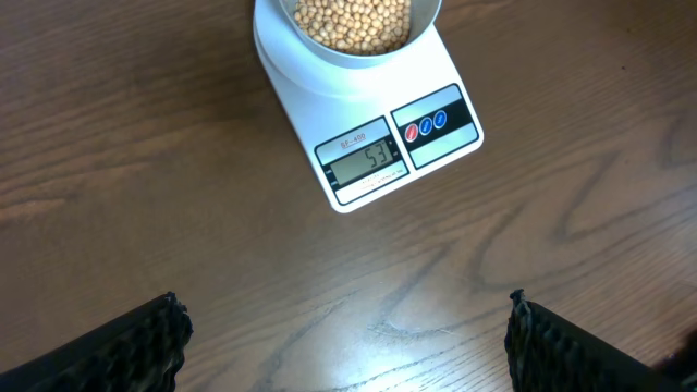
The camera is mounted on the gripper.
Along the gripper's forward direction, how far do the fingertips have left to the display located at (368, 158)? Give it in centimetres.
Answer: approximately 21.5 cm
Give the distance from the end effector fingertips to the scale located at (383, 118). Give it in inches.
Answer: approximately 9.2 in
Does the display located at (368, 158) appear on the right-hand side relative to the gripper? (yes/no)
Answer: yes
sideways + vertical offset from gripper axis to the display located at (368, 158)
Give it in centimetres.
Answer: right 1.4 cm, then down 3.2 cm
